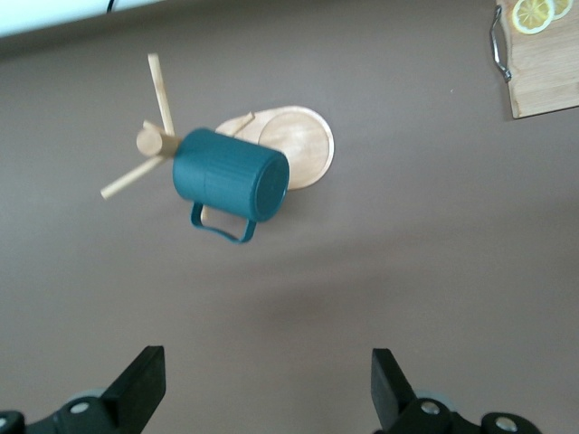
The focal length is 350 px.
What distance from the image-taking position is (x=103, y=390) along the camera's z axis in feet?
2.187

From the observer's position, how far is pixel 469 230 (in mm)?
593

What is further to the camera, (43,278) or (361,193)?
(43,278)

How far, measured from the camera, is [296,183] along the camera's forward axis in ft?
1.946

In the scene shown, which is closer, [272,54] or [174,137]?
[174,137]

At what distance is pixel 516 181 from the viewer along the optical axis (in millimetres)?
579

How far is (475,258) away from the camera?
59.8 cm

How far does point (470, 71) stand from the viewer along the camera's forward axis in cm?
56.2

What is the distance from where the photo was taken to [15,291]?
2.134 ft

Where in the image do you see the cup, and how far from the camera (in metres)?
(230, 175), 0.350 metres

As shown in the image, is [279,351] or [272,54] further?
[279,351]

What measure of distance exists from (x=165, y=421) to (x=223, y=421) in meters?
0.113

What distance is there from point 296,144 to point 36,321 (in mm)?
588

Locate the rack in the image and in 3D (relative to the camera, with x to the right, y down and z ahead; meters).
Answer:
[299,145], at (0.013, -0.126, 0.583)

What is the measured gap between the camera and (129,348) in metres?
0.653

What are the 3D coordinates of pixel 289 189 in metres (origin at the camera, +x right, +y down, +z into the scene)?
(-0.004, -0.054, 0.601)

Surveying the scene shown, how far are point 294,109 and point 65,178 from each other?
42.4 centimetres

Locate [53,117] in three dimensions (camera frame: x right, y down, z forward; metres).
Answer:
(-0.417, -0.182, 0.607)

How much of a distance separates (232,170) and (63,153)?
17.30 inches
